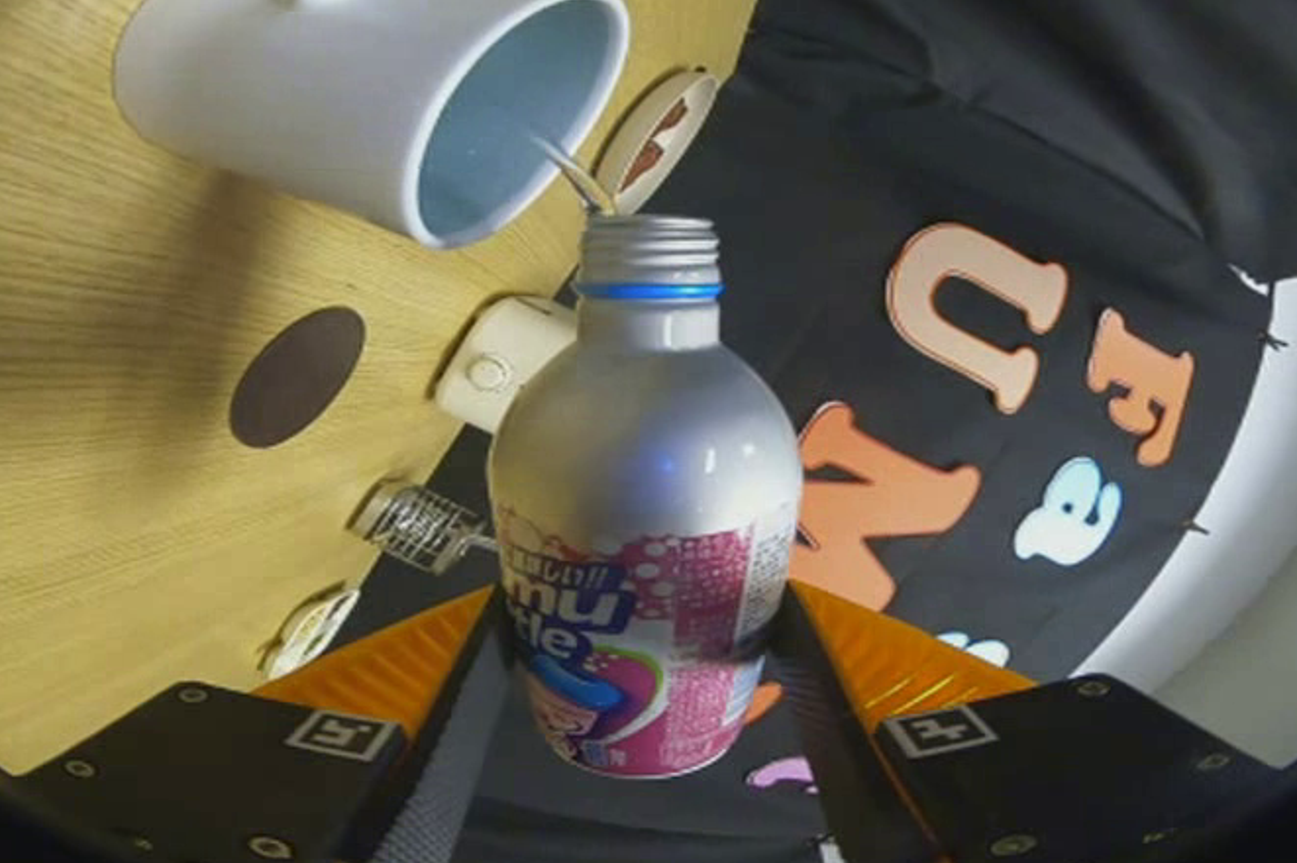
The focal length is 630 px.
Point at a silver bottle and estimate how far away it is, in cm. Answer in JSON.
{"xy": [644, 459], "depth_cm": 10.6}
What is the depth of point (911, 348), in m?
0.707
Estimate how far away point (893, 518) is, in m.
0.714
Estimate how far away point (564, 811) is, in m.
0.657
